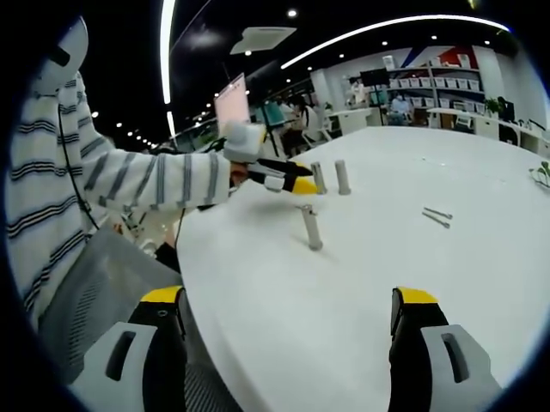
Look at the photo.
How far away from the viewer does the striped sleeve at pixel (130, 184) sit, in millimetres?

237 mm.

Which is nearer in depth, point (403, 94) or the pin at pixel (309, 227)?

The pin at pixel (309, 227).

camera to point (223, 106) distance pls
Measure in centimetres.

78.2 cm.

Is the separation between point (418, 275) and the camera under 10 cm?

Nope.

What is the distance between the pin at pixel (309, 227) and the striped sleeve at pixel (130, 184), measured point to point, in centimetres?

31.3 cm.

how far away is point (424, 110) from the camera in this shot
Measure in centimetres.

300.7 cm.

